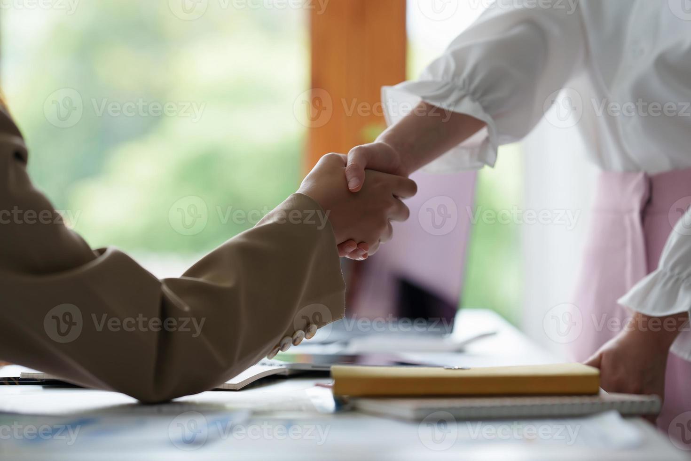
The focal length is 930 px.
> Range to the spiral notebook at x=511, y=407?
78.3 centimetres
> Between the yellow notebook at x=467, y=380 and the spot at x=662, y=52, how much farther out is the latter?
30.3 centimetres
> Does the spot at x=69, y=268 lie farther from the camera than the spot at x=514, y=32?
no
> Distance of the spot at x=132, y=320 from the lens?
80.1 centimetres
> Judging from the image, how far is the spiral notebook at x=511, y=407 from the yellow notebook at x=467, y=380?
5.3 centimetres
